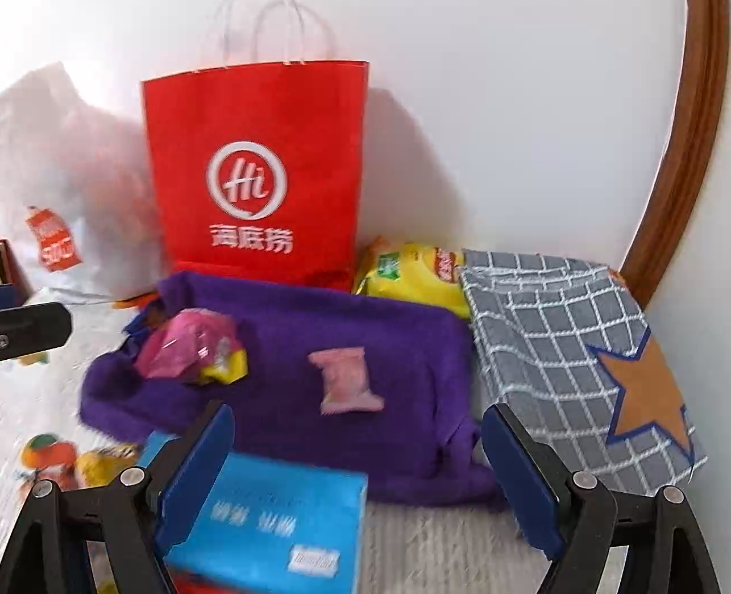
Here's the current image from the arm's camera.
[request] Please estimate how far the spot at 391,175 lies from the spot at 470,178. Answer in cm. Tell me briefly.
[reply] Close to 10.3 cm.
[request] Please estimate how far the spot at 382,150 lies from the spot at 197,293. Answer in cm. Tell me briefly.
[reply] Close to 28.5 cm.
[request] Please estimate how far the spot at 534,175 lies from the spot at 366,550. Answer in cm. Tell me briefly.
[reply] Close to 46.5 cm.
[request] How far off is the spot at 470,178 from whoever took this picture? Answer in cm. Tell me briefly.
[reply] Roughly 42.6 cm from the viewpoint.
